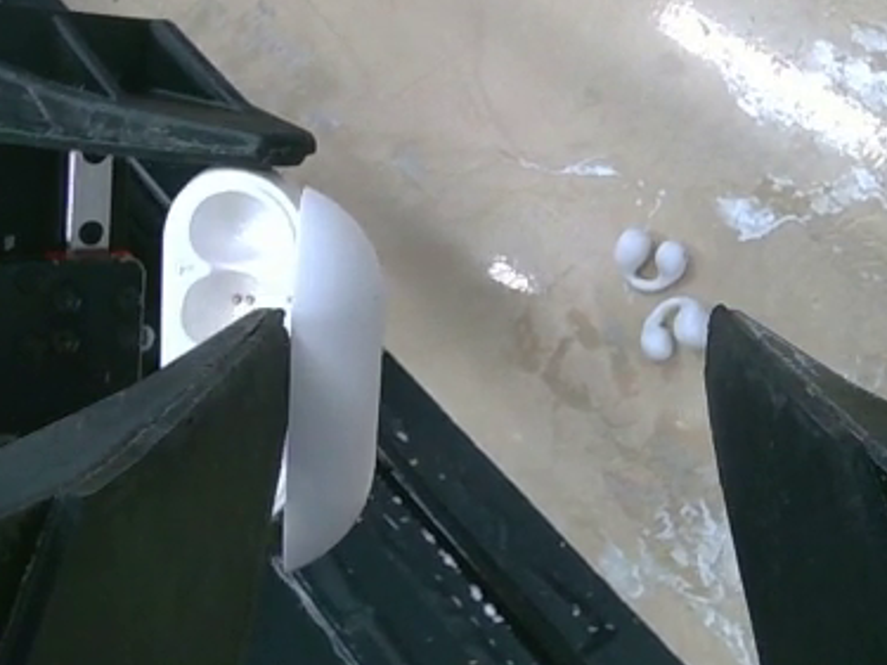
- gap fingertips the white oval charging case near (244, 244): 4.5 cm
